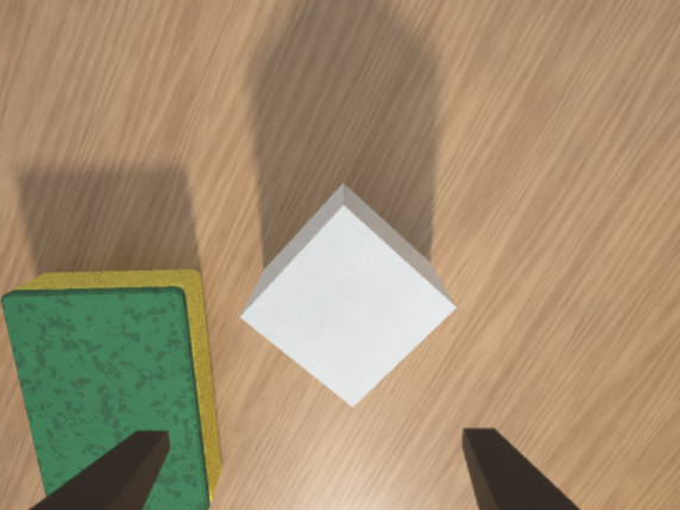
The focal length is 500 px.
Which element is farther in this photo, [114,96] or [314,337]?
[114,96]

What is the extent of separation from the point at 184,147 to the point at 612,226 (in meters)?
0.192

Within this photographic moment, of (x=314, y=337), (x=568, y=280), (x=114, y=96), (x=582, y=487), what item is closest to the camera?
(x=314, y=337)

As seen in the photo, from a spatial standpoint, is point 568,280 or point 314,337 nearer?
point 314,337

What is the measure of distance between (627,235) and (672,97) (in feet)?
0.198

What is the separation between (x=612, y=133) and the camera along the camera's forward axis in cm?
21.0

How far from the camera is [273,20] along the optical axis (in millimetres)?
199

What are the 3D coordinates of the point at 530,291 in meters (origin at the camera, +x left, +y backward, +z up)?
(-0.089, -0.230, -0.017)

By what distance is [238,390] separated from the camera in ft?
0.804

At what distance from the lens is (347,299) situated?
17.4cm

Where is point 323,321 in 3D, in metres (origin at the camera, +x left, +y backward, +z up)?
(0.006, -0.176, -0.024)

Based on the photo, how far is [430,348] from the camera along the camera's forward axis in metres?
0.238

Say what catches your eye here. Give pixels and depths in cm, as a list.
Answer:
- cube (347, 297): 17.4 cm
- sponge (117, 376): 21.0 cm

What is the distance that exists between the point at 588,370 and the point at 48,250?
0.853 feet

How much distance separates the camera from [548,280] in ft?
0.750

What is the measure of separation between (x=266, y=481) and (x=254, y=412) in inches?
1.64

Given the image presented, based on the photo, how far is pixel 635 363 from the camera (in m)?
0.240

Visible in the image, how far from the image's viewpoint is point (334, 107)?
0.682ft
